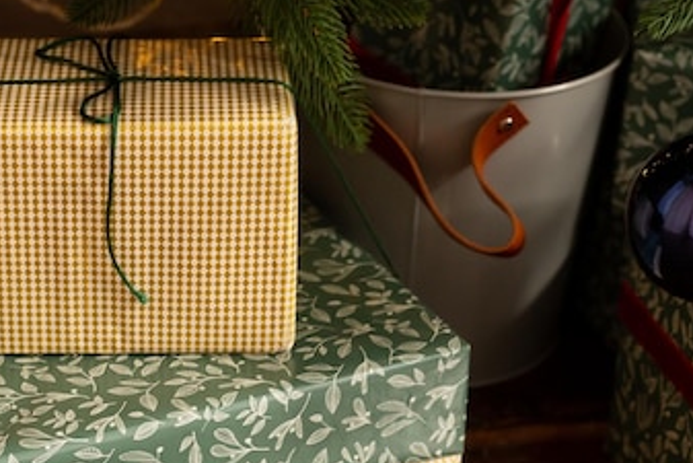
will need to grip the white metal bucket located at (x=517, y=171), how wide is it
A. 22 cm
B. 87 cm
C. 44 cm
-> A
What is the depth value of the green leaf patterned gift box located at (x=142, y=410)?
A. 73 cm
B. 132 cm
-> B
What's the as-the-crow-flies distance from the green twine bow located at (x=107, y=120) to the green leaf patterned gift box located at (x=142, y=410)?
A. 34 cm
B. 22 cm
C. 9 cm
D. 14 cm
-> D
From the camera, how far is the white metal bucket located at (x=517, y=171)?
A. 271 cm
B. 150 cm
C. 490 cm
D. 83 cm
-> B
